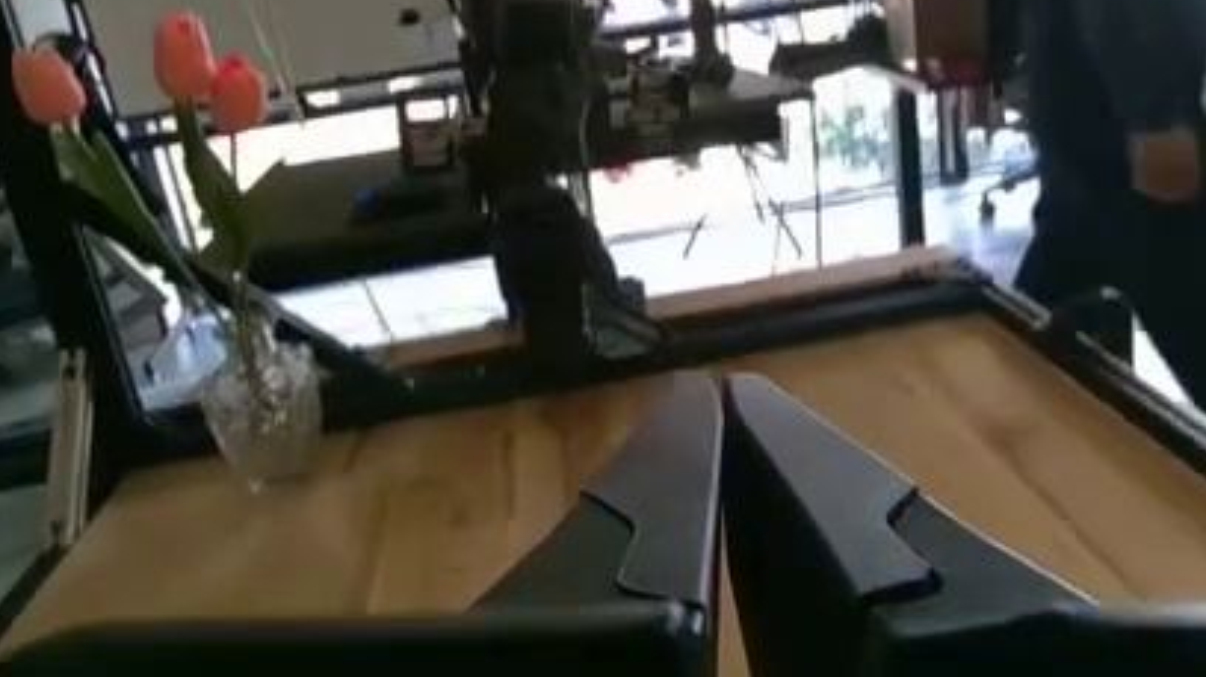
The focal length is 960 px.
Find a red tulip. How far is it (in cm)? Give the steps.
Pixel: (234, 84)
Endpoints: (239, 57), (239, 131)
Size in the image = 131 - 57 = 74 px
Real size ≈ 4.2 cm
Depth = focal length · real size / size in the image = 960 · 4.2 / 74 = 54.5 cm
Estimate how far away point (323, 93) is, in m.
3.239
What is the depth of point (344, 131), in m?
3.295
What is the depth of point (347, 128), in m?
3.291
